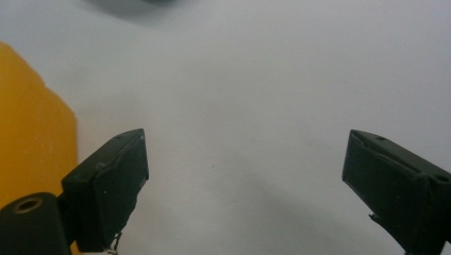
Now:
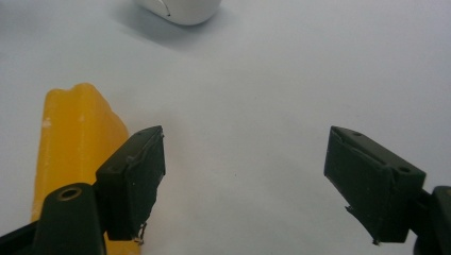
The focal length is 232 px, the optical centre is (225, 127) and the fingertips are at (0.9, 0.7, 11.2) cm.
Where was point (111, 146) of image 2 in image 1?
[37, 128]
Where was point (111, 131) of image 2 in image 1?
[41, 110]
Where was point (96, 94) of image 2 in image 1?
[15, 58]
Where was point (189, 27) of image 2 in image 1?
[157, 1]
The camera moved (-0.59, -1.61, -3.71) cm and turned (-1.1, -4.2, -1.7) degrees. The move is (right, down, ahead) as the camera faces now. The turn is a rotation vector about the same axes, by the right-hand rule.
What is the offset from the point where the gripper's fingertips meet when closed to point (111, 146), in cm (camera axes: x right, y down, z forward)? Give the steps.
Match in image 1: (37, 128)
Lens distortion: small
With the camera's turn undone = (37, 128) rotated by (1.1, 4.2, 1.7) degrees = (64, 119)
Shift in x = 64 - 111 = -47 px
Pixels from centre = 64 - 225 = -161 px
Depth = (focal length × move right - pixels from centre × move ahead) / shift = (232 × (-0.59) - (-161) × (-3.71)) / (-47) = (-136.88 - 597.31) / (-47) = -734.19 / (-47) = 15.6 cm
Right of the camera = (x - centre x) × depth / focal length = (111 - 225) × 15.6 / 232 = -7.7 cm
Down from the camera = (y - centre y) × depth / focal length = (146 - 127) × 15.6 / 232 = 1.3 cm
From the fingertips = (right, down, depth) - fingertips = (-7.7, 1.3, 15.6) - (0.9, 0.7, 11.2) = (-8.6, 0.6, 4.4) cm
Would closing now pinch that exact spot? no
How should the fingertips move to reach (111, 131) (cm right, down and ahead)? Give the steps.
Match in image 1: (41, 110)
Lens distortion: small
With the camera's turn undone = (41, 110) rotated by (1.1, 4.2, 1.7) degrees = (68, 102)
Shift in x = 68 - 111 = -43 px
Pixels from centre = 68 - 225 = -157 px
Depth = (focal length × move right - pixels from centre × move ahead) / shift = (232 × (-0.59) - (-157) × (-3.71)) / (-43) = (-136.88 - 582.47) / (-43) = -719.35 / (-43) = 16.7 cm
Right of the camera = (x - centre x) × depth / focal length = (111 - 225) × 16.7 / 232 = -8.2 cm
Down from the camera = (y - centre y) × depth / focal length = (131 - 127) × 16.7 / 232 = 0.3 cm
From the fingertips = (right, down, depth) - fingertips = (-8.2, 0.3, 16.7) - (0.9, 0.7, 11.2) = (-9.1, -0.4, 5.5) cm
Would closing now pinch that exact spot? no
